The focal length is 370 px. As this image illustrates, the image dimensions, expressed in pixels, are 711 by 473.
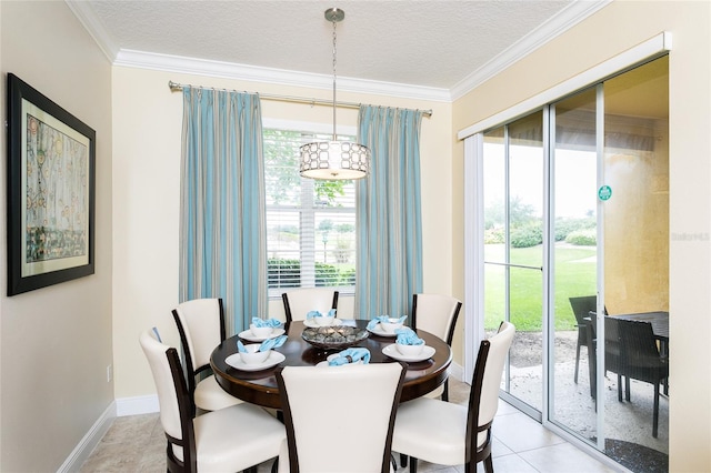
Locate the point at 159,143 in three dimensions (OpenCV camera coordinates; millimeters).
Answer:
(-1583, -749, 3018)

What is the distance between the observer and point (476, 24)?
2559 millimetres

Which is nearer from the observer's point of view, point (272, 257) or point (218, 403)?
point (218, 403)

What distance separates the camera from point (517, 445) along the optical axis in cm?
249

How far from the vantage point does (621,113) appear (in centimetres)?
223

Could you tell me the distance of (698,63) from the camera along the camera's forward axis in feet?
5.66

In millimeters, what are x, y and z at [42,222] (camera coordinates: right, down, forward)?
(-1583, -70, 1892)

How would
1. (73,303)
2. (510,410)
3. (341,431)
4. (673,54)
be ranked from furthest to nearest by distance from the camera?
(510,410) → (73,303) → (673,54) → (341,431)

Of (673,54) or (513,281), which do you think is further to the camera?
(513,281)

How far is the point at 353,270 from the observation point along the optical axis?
360 centimetres

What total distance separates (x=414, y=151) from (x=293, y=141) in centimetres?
114

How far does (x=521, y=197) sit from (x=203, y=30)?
2.69 m

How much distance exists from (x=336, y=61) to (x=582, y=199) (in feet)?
7.04

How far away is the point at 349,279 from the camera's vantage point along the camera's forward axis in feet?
11.8

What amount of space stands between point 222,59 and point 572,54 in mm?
2575

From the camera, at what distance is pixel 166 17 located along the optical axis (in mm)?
2459

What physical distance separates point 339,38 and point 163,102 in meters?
1.51

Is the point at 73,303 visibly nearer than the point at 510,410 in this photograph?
Yes

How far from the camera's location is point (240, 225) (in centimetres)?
307

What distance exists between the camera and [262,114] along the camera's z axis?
3.27 m

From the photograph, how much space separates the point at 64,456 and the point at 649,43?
3877 millimetres

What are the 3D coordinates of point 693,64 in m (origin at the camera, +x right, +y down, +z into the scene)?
(1.58, -0.80, 1.75)

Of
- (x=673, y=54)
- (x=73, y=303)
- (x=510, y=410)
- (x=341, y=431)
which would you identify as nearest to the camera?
(x=341, y=431)
